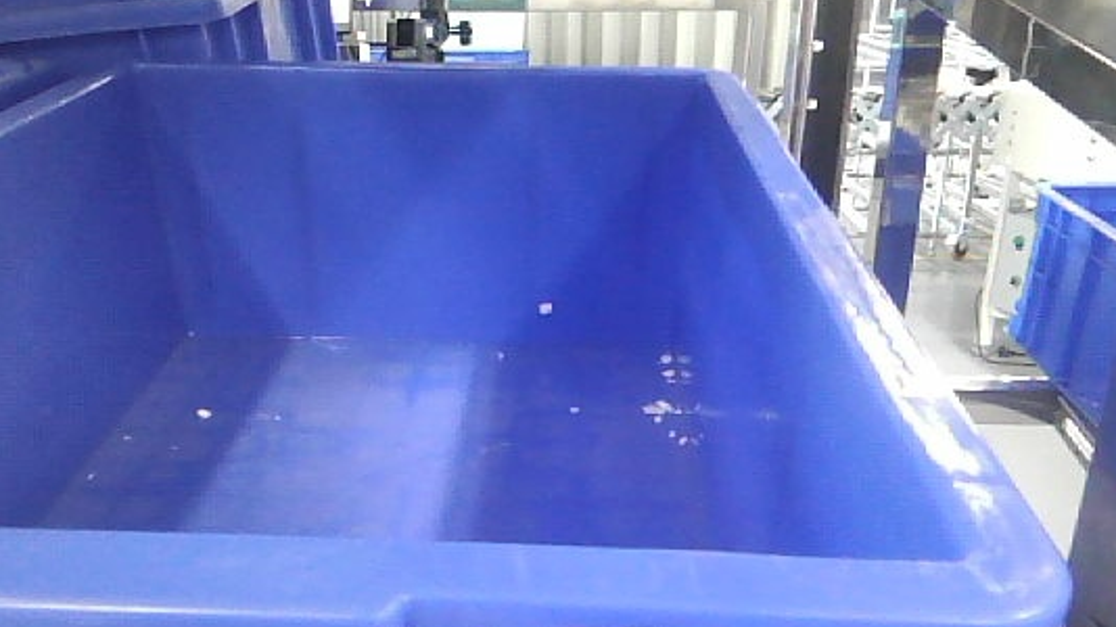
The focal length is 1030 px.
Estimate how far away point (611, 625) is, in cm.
17.9
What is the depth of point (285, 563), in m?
0.186
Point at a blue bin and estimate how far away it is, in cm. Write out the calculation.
Location: (1087, 243)
Opposite edges: (1054, 381), (1098, 186)
Span in pixels = sqrt((1098 - 1054)^2 + (381 - 186)^2) = 200 px
Actual span: about 19.9 cm
Depth = focal length * actual span / span in pixels = 1030 * 19.9 / 200 = 102.5 cm
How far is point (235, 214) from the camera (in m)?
0.627
